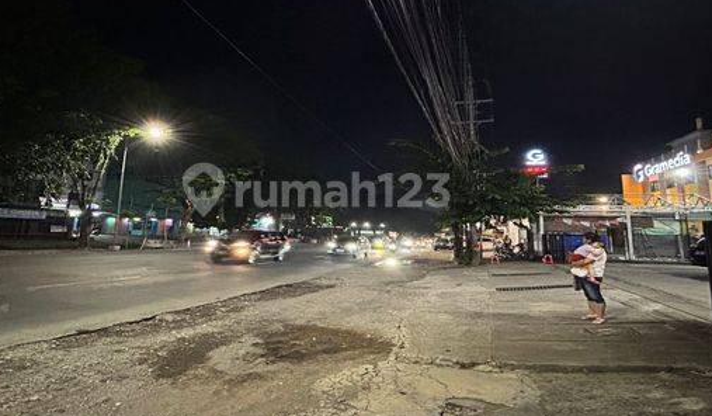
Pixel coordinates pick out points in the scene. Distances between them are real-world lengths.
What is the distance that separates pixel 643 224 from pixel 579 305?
24.3 m

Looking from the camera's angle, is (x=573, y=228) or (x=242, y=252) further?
(x=573, y=228)

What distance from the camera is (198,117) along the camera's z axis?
36.5 m

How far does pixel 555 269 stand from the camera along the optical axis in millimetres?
19892

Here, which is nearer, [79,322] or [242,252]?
[79,322]

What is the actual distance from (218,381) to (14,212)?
43606mm

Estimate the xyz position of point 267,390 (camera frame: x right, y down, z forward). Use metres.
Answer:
(-0.91, 1.83, 4.36)

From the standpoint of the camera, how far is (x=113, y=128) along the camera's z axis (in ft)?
84.4

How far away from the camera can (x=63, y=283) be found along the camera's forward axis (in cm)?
1071

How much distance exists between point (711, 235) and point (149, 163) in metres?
50.2

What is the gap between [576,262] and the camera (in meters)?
8.31

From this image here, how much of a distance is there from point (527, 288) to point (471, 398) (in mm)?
9374

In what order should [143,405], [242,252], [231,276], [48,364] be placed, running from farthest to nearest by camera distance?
[242,252], [231,276], [48,364], [143,405]

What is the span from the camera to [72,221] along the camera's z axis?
141ft

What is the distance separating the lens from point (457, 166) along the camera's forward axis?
2206 cm

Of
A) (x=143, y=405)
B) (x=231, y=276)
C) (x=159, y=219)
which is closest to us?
(x=143, y=405)

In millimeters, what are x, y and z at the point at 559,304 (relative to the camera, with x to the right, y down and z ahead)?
(4377, 2074, 9955)

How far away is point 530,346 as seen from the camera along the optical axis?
6.08m

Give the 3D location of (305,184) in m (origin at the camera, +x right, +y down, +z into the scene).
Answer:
(-7.72, -3.51, 63.02)

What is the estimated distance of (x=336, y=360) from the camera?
17.8ft

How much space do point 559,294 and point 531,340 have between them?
5.84 m

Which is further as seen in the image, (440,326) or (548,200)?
(548,200)

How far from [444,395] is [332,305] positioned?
524 cm
